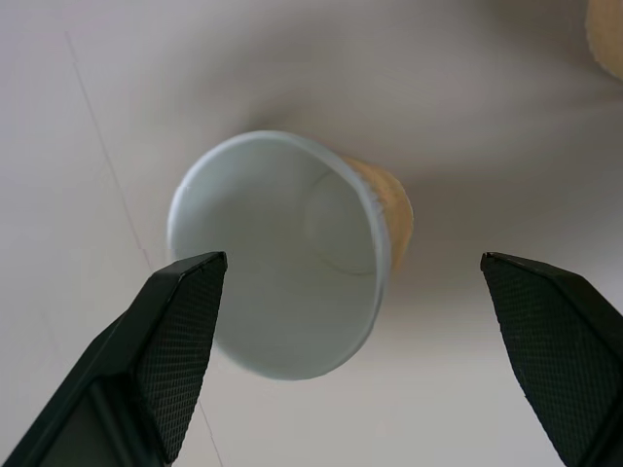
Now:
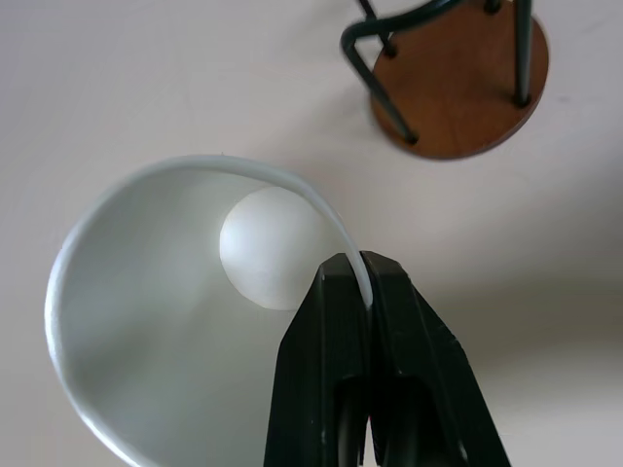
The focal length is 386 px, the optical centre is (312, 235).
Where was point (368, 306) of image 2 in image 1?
on the gripper
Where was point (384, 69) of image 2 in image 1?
out of view
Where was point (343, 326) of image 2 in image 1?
on the gripper
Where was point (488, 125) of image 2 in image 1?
out of view
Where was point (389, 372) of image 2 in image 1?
on the gripper
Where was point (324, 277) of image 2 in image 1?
on the gripper
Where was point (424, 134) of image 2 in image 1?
out of view
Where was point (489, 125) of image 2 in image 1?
out of view
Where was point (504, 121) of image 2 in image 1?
out of view
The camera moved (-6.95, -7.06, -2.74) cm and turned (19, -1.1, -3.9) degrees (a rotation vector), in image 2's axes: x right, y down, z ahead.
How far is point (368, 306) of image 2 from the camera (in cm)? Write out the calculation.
In image 1: it moves with the camera, so can't triangulate
Depth by eye: about 7.2 cm
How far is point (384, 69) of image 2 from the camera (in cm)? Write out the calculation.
In image 1: out of view, so can't triangulate
Depth by eye: about 24.0 cm
